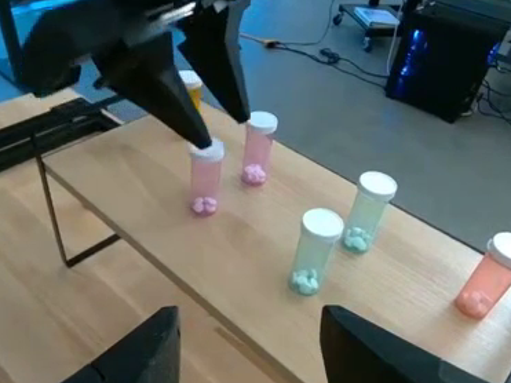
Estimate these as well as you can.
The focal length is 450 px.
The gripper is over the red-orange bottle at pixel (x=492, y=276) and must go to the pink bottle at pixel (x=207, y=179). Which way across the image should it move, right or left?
Left.
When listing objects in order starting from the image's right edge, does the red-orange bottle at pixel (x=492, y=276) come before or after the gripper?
Before.
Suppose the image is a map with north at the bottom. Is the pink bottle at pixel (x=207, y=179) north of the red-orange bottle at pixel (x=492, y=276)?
No.
